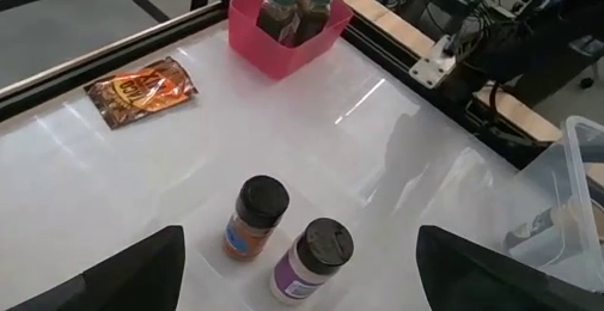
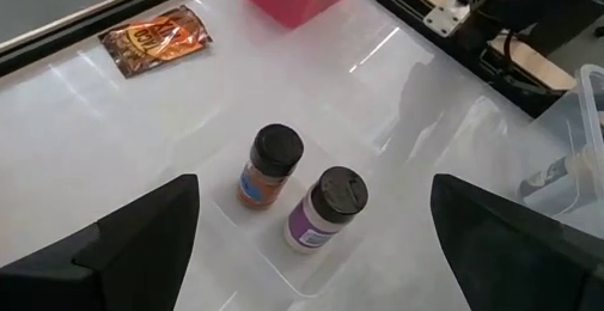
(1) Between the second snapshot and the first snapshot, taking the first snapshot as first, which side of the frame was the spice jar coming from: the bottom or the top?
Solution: The bottom
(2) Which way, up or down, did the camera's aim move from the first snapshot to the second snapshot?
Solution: Down
